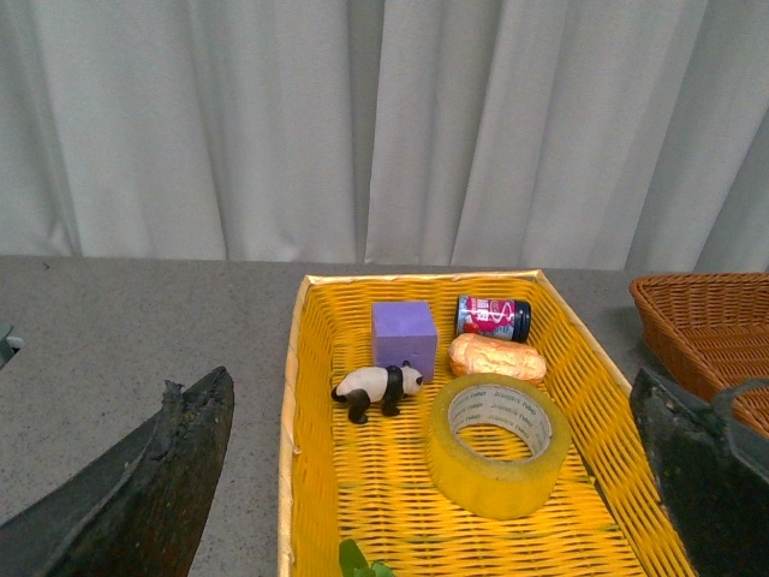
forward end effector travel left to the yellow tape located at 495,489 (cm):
15
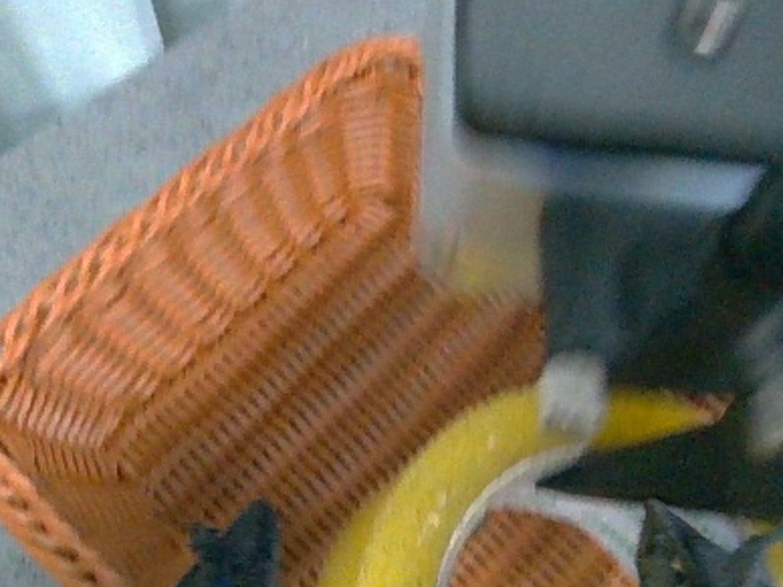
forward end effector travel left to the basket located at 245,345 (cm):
21
